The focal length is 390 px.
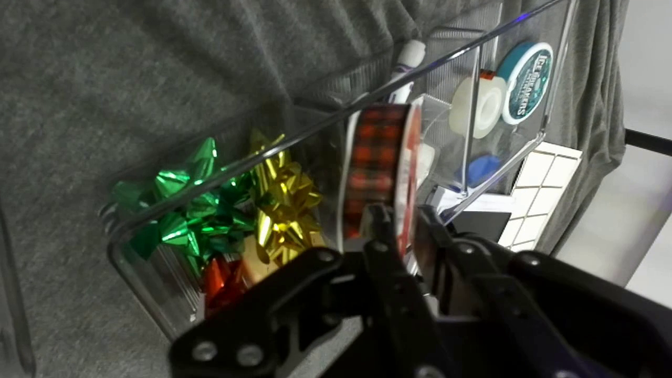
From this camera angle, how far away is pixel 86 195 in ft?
0.534

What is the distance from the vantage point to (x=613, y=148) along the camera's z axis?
2.251 feet

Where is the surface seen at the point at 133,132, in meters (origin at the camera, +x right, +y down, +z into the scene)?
(-0.087, -0.025, 0.165)

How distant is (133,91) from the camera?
0.522 ft

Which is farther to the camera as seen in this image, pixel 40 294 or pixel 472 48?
pixel 472 48

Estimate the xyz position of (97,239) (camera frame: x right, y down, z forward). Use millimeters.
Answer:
(-108, 22, 174)

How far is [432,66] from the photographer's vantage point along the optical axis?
0.263 m

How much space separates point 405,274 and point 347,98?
15.3 centimetres

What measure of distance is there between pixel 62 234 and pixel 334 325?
12.5 cm

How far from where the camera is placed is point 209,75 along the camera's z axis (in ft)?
0.579

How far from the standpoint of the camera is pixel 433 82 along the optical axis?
0.286m

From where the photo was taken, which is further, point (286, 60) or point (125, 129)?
point (286, 60)

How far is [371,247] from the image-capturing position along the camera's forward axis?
128mm

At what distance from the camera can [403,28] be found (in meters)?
0.244

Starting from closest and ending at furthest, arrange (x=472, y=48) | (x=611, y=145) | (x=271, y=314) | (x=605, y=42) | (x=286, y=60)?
(x=271, y=314) < (x=286, y=60) < (x=472, y=48) < (x=605, y=42) < (x=611, y=145)

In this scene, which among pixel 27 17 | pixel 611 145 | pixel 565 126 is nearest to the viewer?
pixel 27 17

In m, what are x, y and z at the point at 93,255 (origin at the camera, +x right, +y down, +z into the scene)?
(-0.111, 0.030, 0.176)

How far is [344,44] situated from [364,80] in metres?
0.028

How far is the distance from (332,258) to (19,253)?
0.131 metres

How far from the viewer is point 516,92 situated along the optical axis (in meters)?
0.359

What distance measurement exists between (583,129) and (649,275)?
0.344 m

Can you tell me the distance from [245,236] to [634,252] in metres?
0.818

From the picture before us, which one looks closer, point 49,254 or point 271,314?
point 271,314
